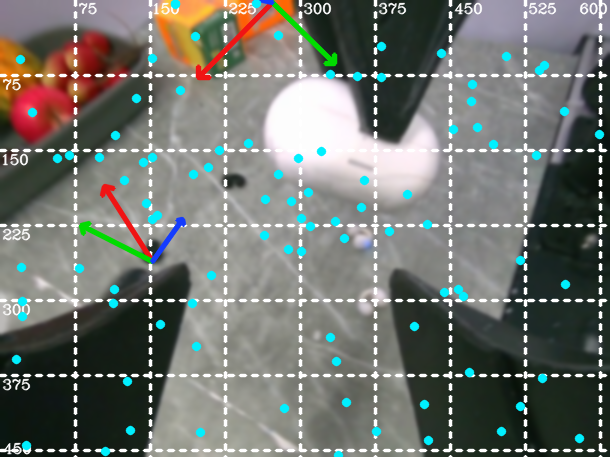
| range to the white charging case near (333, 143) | 12 centimeters |
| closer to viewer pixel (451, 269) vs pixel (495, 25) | Pixel (451, 269) |
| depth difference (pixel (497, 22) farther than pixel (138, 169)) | 9 centimeters |
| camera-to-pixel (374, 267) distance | 36 centimeters |
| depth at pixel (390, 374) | 30 centimeters |
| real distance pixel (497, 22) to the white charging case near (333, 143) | 60 centimeters |
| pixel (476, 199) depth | 39 centimeters |
